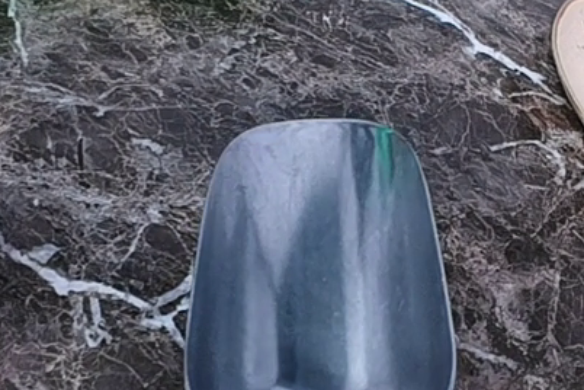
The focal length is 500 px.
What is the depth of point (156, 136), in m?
0.219
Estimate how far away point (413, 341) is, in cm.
10.6
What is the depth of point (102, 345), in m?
0.185
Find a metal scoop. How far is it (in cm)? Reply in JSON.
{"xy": [321, 301], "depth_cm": 11.8}
